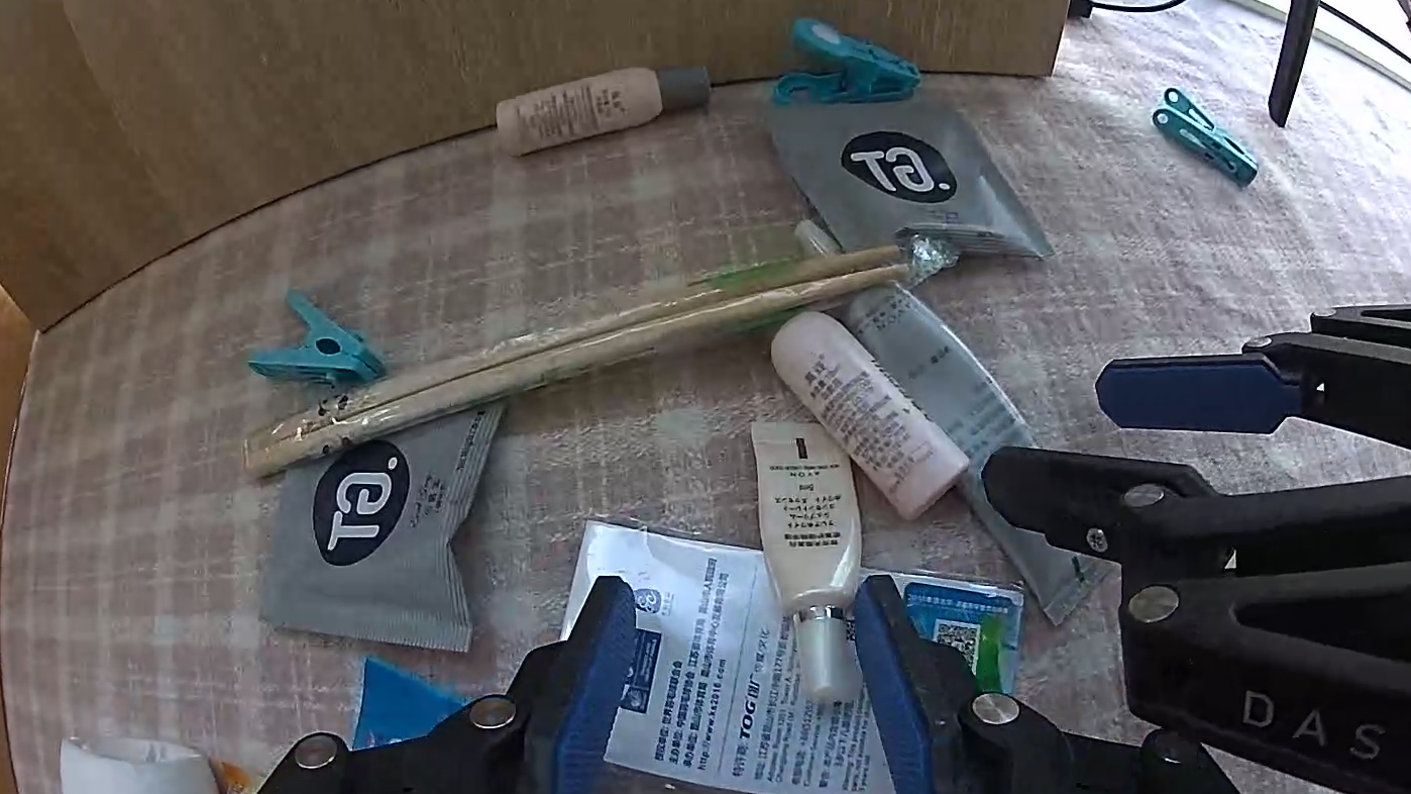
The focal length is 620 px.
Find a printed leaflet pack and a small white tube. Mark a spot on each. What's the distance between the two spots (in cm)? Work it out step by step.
Printed leaflet pack: pixel (697, 684), depth: about 12.8 cm
Small white tube: pixel (808, 532), depth: about 13.4 cm
Difference in the image plane: about 4.1 cm
Depth difference = 13.4 - 12.8 = 0.6 cm
Straight-line distance = sqrt(difference in the image plane^2 + depth difference^2) = sqrt(4.1^2 + 0.6^2) = 4.1 cm
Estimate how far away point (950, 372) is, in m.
0.149
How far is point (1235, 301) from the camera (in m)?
0.172
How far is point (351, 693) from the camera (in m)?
0.130
